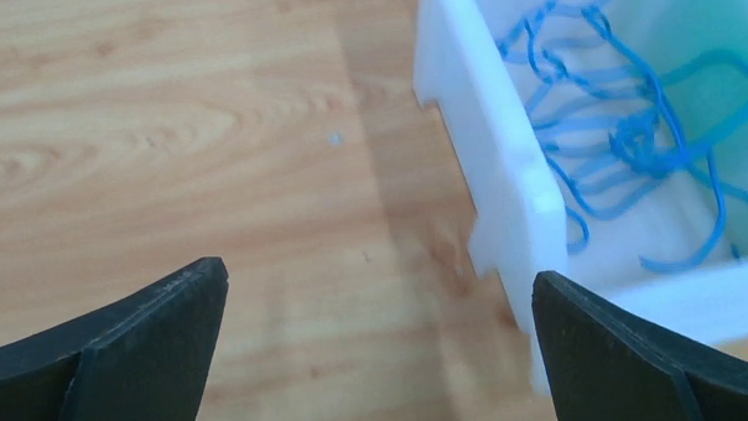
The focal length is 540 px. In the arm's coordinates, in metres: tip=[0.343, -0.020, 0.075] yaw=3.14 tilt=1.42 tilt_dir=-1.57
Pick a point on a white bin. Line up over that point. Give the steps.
White bin: at (491, 156)
Where the gripper would land: (384, 348)
Gap right in the image ≈ 0.033 m
Gap up in the image ≈ 0.040 m
Image right, in the arm's axes = (cos(yaw), sin(yaw)) = (cos(3.14), sin(3.14)) = (-1.000, 0.002)
Image up, in the arm's axes = (-sin(yaw), cos(yaw)) = (-0.002, -1.000)
Move = gap right × image right + gap up × image up = 0.033 × (-1.000, 0.002) + 0.040 × (-0.002, -1.000) = (-0.033, -0.040) m
New position = tip + move = (0.343, -0.020) + (-0.033, -0.040) = (0.310, -0.060) m
Distance to move = √((-0.033)² + (-0.040)²) = 0.052 m
Lined up before the move (within 0.02 m)? 0.052 ≥ 0.02, so no
